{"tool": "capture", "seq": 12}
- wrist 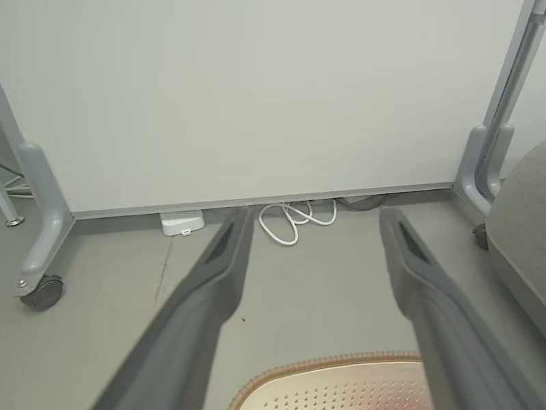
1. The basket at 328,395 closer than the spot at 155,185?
yes
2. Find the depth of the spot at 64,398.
54 cm
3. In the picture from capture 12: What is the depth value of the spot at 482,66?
64 cm
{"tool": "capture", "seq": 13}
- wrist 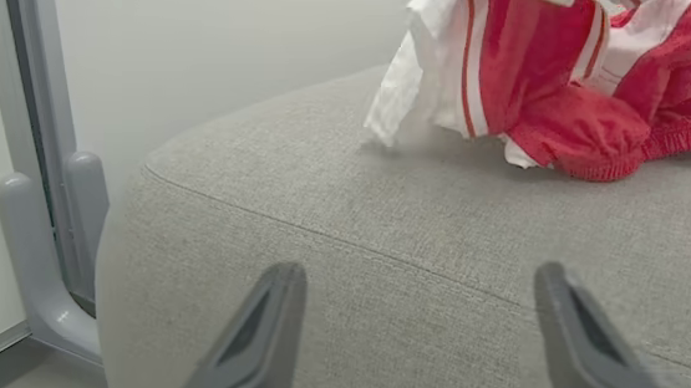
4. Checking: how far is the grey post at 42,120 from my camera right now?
68 cm
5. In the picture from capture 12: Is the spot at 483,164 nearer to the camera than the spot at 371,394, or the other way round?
the spot at 371,394
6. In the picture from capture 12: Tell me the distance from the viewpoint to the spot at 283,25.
58 cm
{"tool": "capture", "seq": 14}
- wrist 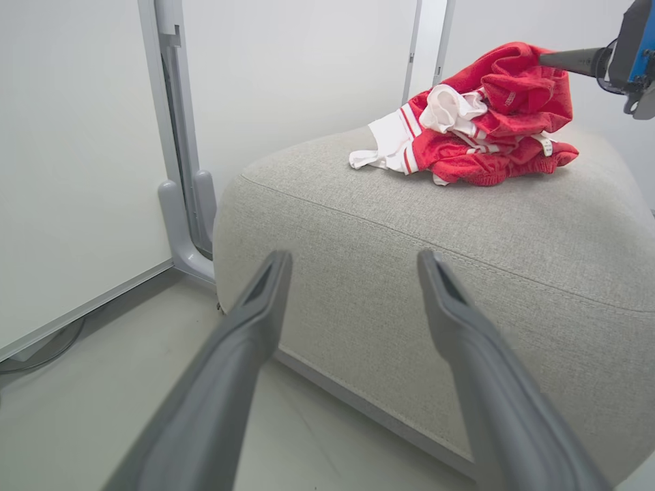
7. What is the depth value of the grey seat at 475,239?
30 cm
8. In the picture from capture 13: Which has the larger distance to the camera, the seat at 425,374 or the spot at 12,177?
the spot at 12,177
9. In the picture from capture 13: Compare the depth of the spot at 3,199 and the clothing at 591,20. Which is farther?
the spot at 3,199
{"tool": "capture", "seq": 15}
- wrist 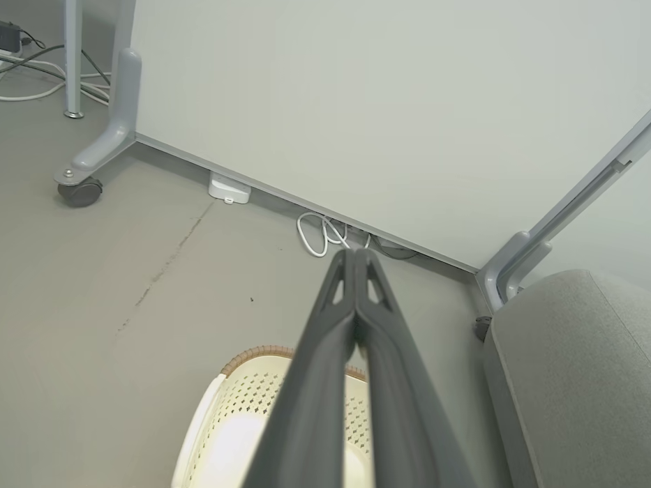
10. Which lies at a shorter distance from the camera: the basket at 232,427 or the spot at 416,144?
the basket at 232,427
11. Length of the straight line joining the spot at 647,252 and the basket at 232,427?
107 cm
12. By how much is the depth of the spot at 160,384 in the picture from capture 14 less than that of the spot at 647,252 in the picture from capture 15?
25 cm
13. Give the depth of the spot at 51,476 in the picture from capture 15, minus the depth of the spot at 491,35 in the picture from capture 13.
6 cm
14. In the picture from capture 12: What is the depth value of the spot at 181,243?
80 cm
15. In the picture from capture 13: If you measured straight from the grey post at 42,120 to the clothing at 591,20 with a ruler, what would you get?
56 cm
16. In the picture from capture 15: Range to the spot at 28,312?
51 cm
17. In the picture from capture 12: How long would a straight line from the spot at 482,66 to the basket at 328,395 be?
70 cm
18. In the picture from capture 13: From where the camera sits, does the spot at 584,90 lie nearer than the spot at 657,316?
no
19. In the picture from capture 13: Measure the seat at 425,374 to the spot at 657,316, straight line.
12 cm
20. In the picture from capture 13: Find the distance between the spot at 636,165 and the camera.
36 cm
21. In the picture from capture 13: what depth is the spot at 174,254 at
40 cm
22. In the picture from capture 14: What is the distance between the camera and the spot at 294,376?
57 cm
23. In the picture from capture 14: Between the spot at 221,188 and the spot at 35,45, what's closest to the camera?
the spot at 35,45
